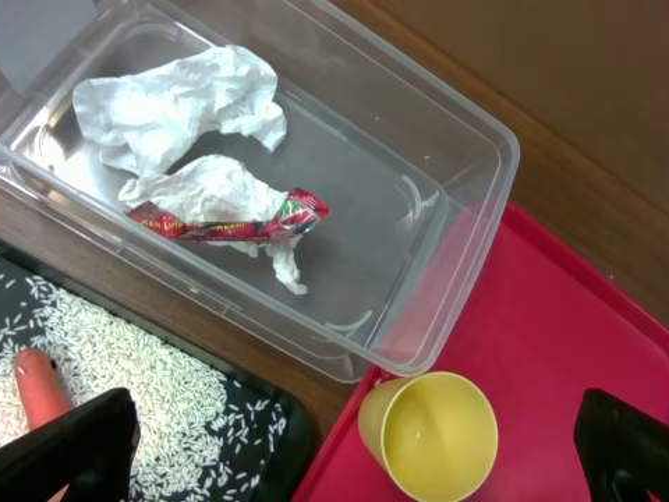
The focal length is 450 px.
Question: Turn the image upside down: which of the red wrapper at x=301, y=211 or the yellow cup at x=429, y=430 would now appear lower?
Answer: the red wrapper

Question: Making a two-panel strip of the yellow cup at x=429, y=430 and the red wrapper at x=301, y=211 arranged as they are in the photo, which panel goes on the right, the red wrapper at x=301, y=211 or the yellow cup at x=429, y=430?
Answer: the yellow cup

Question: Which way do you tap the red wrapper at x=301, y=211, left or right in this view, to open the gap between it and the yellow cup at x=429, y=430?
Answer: left

